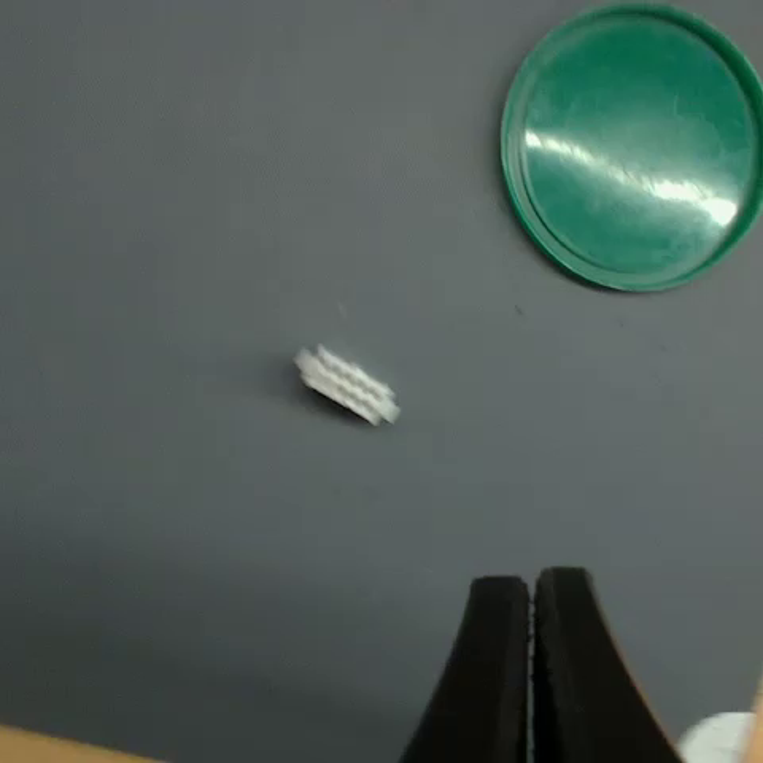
the ridged white terminal end-to-end length (meters) = 0.036
width (the ridged white terminal) (meters) = 0.012
the ridged white terminal observed depth (meters) = 0.276
